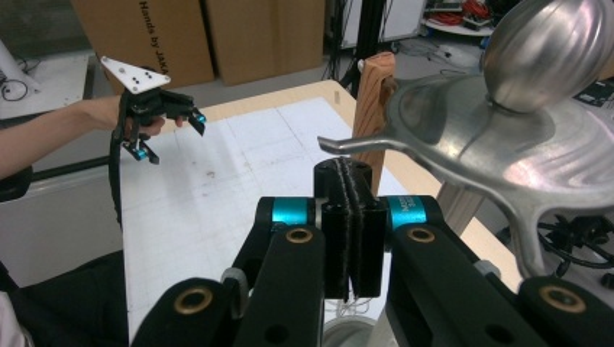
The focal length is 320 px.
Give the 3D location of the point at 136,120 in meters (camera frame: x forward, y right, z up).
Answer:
(0.502, -0.273, 0.084)

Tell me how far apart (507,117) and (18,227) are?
173.5 cm

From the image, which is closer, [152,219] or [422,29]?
[152,219]

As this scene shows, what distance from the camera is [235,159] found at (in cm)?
66.5

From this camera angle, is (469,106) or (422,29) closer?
(469,106)

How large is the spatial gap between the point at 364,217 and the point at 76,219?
5.213 feet

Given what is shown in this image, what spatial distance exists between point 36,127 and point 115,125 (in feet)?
0.37

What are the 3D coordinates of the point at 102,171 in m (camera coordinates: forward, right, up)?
(1.501, -0.985, 0.007)

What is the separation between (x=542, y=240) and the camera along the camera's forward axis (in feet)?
3.68

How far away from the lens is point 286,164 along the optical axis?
65.8 cm

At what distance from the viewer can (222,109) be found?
2.666ft

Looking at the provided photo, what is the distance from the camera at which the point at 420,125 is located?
0.354ft

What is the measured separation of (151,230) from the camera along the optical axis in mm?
539

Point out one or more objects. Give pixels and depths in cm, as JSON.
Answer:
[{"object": "ball knob", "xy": [546, 44], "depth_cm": 8.8}]

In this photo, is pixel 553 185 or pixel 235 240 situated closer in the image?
pixel 553 185

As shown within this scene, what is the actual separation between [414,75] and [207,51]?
141.2 centimetres

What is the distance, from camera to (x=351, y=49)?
7.693 feet

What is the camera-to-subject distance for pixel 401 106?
0.393ft
